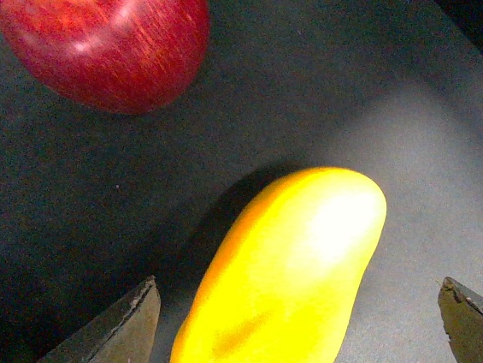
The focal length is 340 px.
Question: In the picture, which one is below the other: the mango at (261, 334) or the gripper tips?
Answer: the mango at (261, 334)

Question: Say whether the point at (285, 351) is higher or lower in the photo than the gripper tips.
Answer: lower

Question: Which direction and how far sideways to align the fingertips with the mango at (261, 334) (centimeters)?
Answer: 1 cm to the left

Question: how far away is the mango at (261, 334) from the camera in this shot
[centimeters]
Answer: 12 cm

